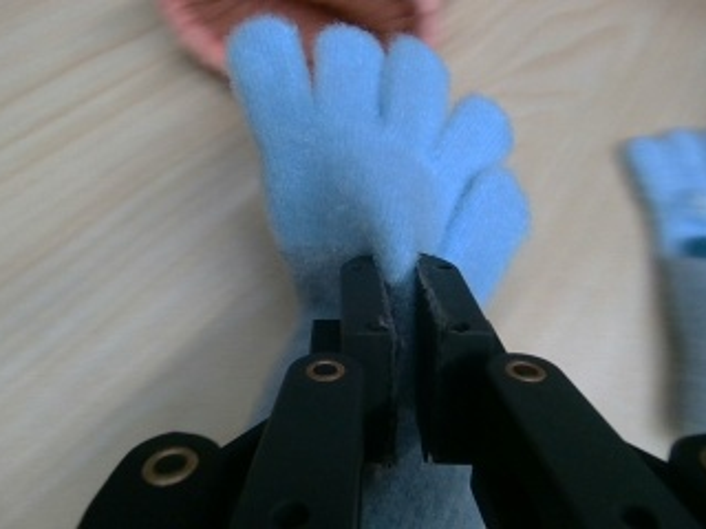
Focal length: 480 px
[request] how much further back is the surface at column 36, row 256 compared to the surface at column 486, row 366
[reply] 6.7 cm
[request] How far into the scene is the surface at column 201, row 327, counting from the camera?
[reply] 14.1 cm
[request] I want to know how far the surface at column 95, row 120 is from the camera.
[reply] 15.9 cm
